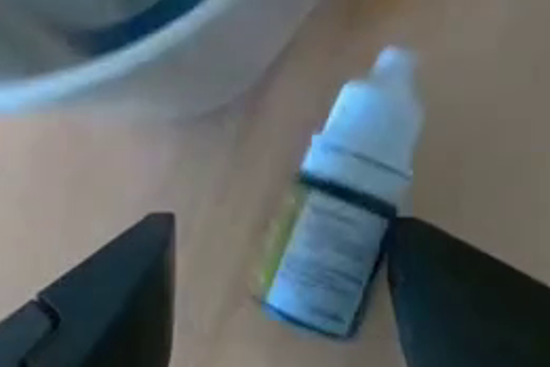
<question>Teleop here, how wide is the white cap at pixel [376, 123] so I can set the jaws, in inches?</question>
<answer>0.6 in.</answer>
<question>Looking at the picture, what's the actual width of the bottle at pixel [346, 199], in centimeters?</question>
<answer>1.8 cm.</answer>
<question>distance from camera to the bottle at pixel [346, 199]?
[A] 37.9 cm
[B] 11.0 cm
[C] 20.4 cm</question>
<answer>[B]</answer>
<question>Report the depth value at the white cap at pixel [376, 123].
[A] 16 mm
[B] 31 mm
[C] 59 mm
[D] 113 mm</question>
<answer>[D]</answer>
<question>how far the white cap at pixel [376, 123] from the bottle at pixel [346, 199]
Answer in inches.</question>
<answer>0.5 in.</answer>
